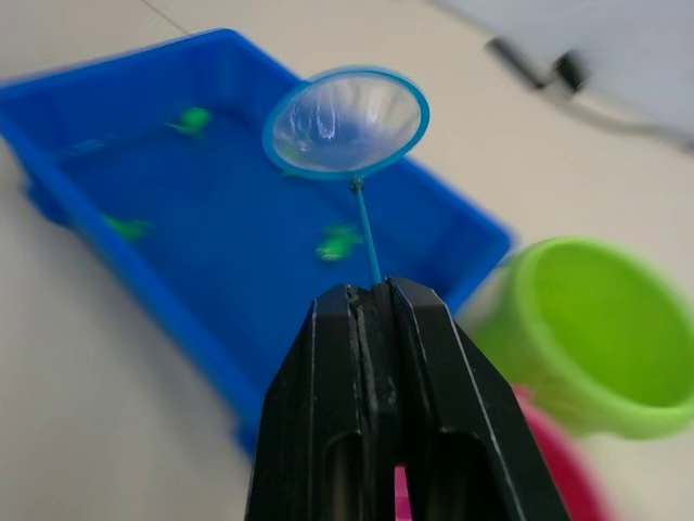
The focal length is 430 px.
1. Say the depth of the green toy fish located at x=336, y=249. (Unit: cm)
29.5 cm
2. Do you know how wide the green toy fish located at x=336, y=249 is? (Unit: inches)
0.9 in
